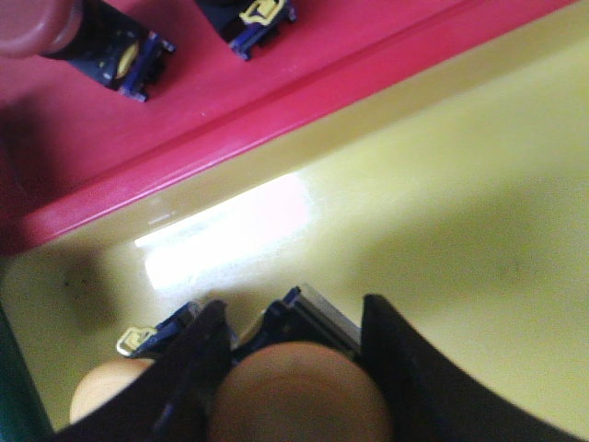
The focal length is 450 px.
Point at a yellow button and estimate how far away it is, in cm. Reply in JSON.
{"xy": [299, 391], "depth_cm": 9.0}
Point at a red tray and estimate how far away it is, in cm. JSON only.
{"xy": [185, 121], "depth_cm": 21.5}
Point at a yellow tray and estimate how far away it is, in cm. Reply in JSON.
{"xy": [460, 212], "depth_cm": 20.1}
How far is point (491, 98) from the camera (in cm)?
19.7
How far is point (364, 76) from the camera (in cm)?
17.6
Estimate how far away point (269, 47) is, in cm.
20.8
